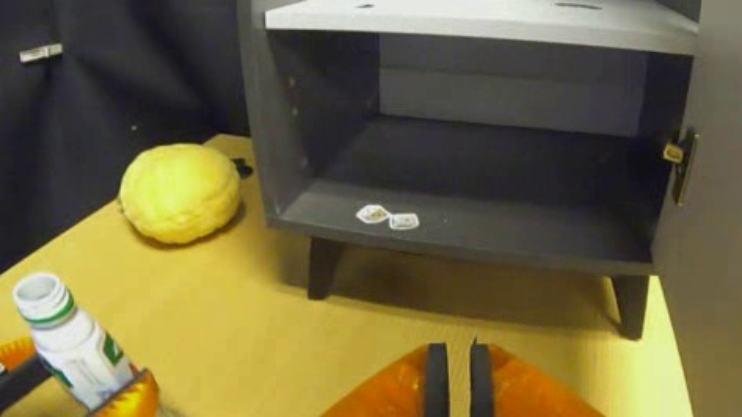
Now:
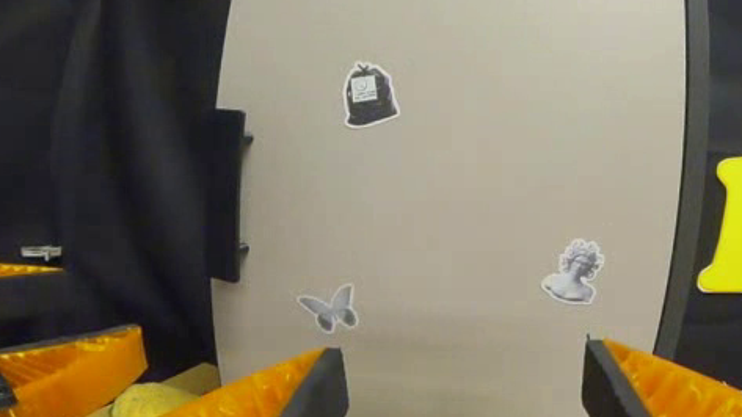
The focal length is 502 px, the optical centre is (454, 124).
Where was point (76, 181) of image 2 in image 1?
out of view
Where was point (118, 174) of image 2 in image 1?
out of view
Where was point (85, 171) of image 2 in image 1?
out of view
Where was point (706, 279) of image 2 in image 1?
out of view
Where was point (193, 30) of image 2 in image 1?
out of view
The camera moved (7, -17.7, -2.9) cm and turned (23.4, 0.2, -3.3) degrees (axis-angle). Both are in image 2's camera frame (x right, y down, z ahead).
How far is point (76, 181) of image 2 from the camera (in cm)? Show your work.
Same point in image 1: out of view, so can't triangulate
Estimated depth ~ 81.8 cm
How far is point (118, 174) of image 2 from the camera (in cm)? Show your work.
Same point in image 1: out of view, so can't triangulate
Estimated depth ~ 86.1 cm
